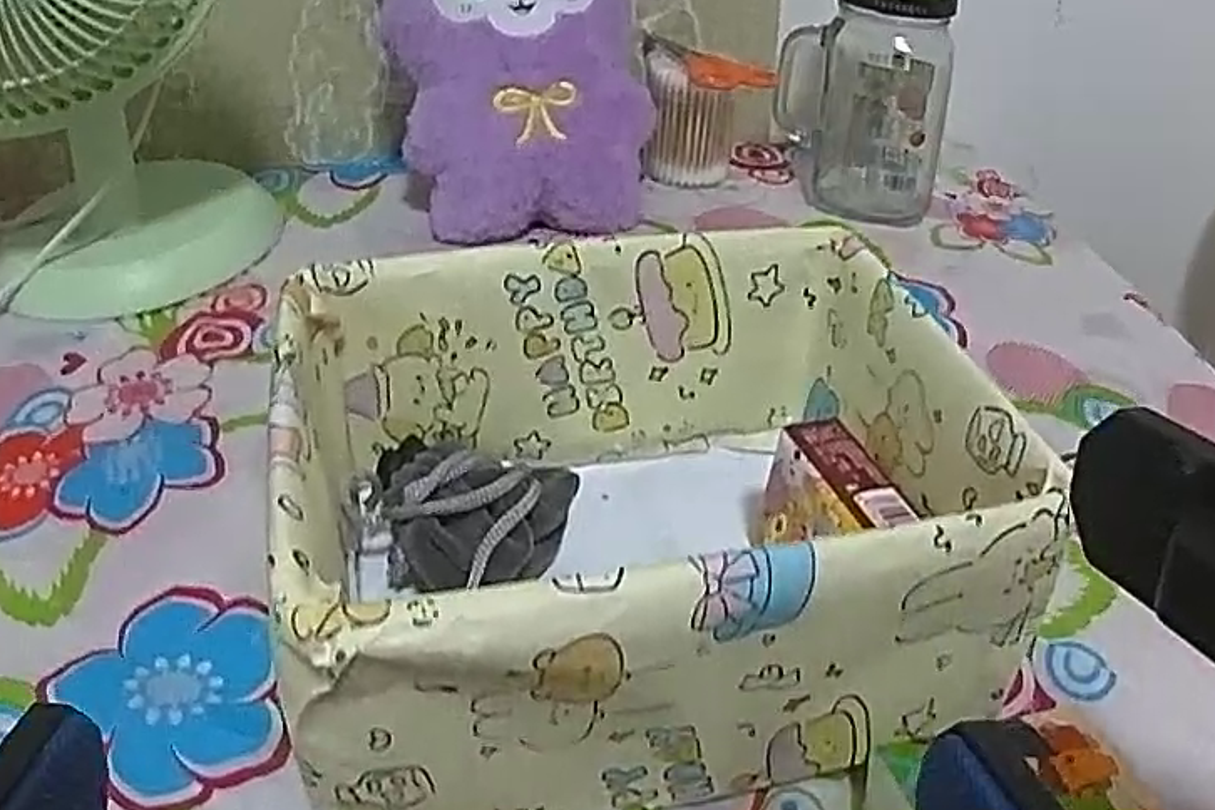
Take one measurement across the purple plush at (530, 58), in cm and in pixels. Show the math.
Physical size ≈ 12.4 cm
Endpoints: (412, 81), (633, 39)
Size in pixels = √((633 - 412)² + (81 - 39)²) = 225 px
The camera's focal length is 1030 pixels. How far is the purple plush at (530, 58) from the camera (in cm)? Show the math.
Distance from the camera = focal length · physical size / size in pixels = 1030 · 12.4 / 225 = 56.8 cm
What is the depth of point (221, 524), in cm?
37.1
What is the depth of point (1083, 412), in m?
0.419
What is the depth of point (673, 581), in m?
0.210
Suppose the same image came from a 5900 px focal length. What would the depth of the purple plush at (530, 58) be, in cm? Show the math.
Distance from the camera = focal length · physical size / size in pixels = 5900 · 12.4 / 225 = 325.2 cm
